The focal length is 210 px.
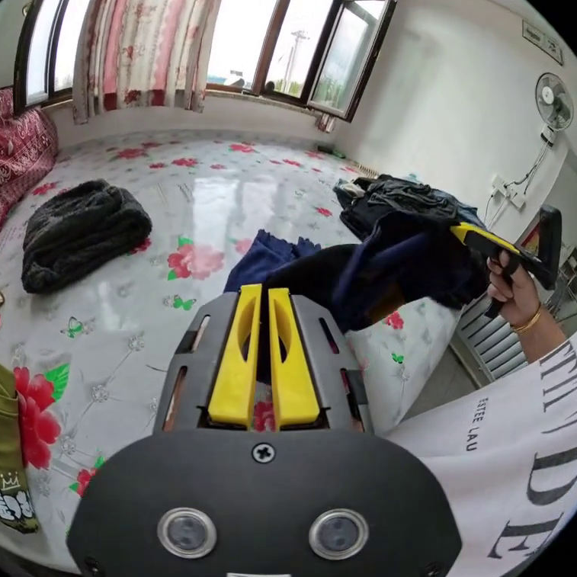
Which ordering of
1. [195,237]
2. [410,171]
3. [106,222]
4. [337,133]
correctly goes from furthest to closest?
[337,133] → [410,171] → [195,237] → [106,222]

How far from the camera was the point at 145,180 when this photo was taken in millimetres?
765

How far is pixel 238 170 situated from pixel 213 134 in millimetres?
857

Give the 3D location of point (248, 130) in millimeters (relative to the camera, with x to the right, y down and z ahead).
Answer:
(-345, -1495, 1679)

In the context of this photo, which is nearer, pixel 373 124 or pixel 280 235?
pixel 280 235

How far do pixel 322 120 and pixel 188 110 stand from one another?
4.561 feet

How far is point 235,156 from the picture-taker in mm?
1230

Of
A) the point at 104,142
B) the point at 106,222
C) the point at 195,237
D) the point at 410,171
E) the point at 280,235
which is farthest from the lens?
the point at 410,171

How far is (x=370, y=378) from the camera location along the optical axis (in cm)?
44.7

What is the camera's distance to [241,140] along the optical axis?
5.179 feet

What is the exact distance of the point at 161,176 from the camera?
0.821 m

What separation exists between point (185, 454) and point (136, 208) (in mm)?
643

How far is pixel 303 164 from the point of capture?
1.494 m

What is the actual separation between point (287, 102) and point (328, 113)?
439 millimetres

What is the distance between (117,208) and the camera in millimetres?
441

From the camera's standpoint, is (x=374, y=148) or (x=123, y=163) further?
(x=374, y=148)

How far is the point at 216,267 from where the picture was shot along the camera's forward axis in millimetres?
543

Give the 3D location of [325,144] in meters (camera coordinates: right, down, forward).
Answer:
(0.484, -1.729, 2.233)

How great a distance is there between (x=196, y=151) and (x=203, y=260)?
3.573 feet

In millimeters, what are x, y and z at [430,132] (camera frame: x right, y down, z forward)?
(1358, -1428, 1425)

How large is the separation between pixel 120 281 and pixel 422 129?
2.482 m

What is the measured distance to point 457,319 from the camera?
73.1 cm

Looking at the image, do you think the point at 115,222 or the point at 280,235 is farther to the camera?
the point at 280,235
